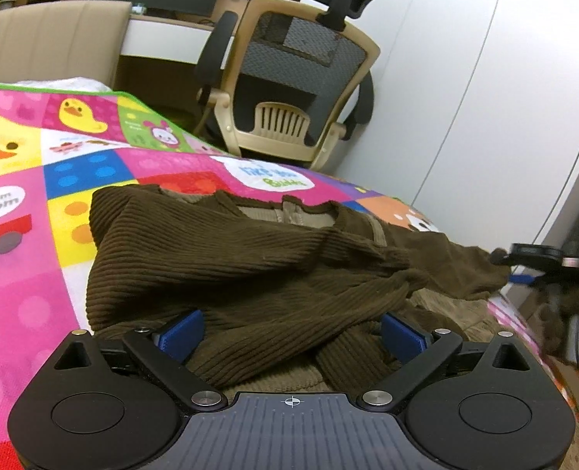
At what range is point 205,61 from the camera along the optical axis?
0.676m

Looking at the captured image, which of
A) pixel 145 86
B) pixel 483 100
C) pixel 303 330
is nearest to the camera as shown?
pixel 303 330

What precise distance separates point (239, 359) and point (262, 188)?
240mm

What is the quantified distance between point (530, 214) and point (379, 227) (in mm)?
477

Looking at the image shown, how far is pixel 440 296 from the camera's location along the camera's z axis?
0.813 ft

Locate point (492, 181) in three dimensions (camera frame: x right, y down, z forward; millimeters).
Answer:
(492, -135, 576)

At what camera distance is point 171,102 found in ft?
3.981

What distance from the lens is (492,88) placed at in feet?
1.778

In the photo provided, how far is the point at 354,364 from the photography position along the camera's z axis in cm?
13.1

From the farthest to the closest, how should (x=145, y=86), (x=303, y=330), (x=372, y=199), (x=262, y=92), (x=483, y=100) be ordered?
(x=145, y=86) > (x=262, y=92) > (x=483, y=100) > (x=372, y=199) > (x=303, y=330)

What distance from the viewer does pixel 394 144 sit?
874 mm

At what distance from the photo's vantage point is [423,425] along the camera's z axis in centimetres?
4.7

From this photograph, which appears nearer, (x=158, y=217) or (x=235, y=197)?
(x=158, y=217)

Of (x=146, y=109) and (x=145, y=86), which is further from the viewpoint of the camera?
(x=145, y=86)

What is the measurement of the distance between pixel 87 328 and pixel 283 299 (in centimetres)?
11.4

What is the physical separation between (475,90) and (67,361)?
2.901 ft

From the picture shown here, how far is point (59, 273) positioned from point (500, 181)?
0.784m

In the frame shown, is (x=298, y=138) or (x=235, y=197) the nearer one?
(x=235, y=197)

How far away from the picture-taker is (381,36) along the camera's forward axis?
89.0 cm

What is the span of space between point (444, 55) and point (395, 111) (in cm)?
26.3

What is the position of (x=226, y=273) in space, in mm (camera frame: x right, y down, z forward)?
(-33, 20, 149)

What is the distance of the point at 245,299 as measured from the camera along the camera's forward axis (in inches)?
6.34

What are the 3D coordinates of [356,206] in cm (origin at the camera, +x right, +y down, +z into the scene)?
(9.5, -4.1, 40.5)
